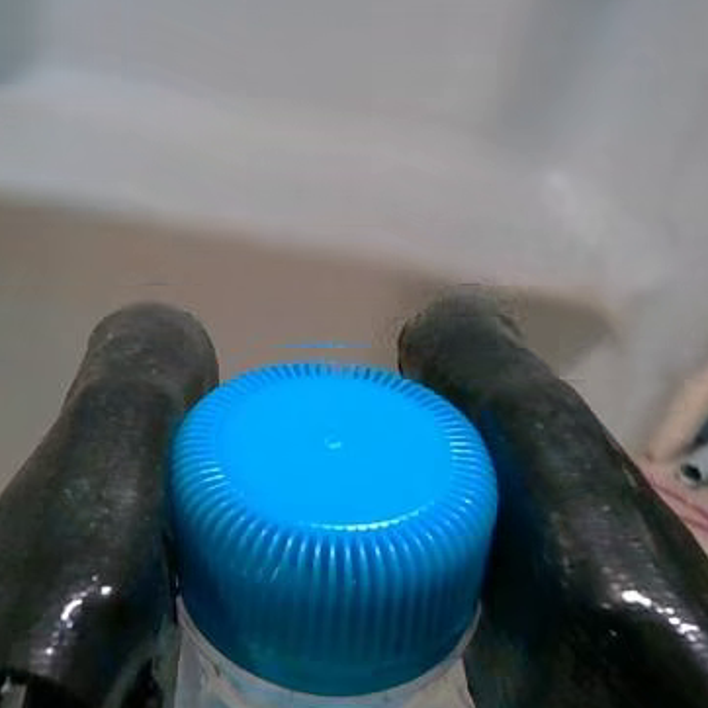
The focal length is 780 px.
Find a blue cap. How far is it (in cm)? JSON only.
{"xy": [335, 497], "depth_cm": 6.3}
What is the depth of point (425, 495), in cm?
6.4
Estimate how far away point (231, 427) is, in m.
0.071
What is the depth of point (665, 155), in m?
0.220
